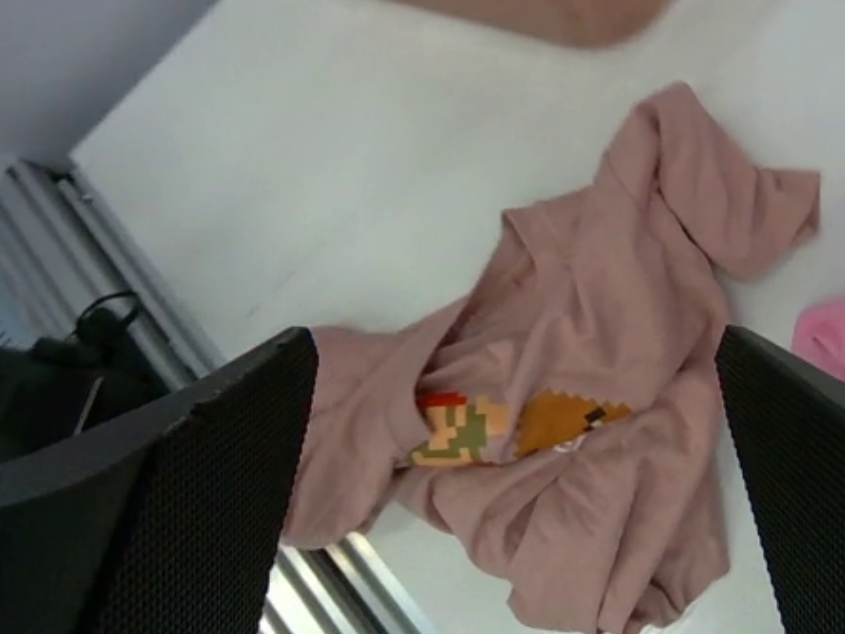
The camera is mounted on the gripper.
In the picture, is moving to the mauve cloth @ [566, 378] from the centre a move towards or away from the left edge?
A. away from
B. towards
A
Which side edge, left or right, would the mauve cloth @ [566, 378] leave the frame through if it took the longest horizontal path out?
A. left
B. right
A
